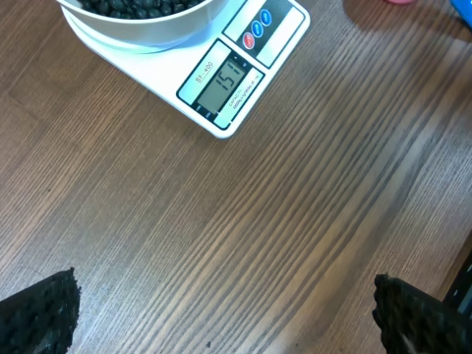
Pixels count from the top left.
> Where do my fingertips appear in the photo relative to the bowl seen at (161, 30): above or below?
below
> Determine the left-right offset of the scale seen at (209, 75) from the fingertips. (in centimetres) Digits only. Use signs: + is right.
-2.2
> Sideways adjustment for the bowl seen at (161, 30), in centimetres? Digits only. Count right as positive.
-4.8
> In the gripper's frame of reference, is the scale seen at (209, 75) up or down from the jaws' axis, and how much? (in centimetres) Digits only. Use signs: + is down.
-2.9
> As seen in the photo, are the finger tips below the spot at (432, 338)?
no
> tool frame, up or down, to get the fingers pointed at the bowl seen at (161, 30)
up
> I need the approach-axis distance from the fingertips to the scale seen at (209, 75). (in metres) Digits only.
0.226
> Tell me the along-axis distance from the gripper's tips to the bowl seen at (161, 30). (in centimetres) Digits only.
16.0
